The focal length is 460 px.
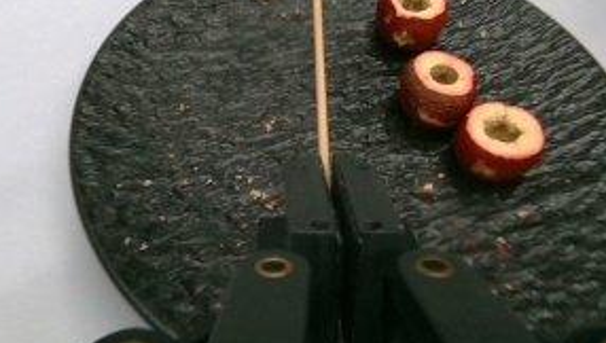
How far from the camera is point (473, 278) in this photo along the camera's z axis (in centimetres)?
6.9

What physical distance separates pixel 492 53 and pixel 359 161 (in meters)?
0.134

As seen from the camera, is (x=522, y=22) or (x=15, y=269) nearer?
(x=15, y=269)

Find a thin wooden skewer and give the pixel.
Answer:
[318,49]

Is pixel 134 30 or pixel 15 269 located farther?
pixel 134 30

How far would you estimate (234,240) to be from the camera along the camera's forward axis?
0.150m

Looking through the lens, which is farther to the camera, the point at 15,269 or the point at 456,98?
the point at 456,98

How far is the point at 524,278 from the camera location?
0.498 feet

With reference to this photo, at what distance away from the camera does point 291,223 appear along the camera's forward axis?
3.20 inches

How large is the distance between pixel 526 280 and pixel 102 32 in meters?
0.204

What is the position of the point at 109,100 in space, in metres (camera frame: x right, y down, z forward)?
(-0.071, -0.026, 0.164)

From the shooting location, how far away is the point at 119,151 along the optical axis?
155mm

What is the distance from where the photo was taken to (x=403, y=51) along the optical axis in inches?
8.18

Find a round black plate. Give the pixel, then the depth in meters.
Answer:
[181,125], 0.170 meters

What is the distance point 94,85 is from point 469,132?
137 millimetres

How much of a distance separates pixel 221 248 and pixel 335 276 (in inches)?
2.88

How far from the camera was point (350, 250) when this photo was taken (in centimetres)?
8.2

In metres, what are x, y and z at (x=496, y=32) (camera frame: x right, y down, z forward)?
(0.088, -0.063, 0.212)

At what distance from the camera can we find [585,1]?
0.259 m
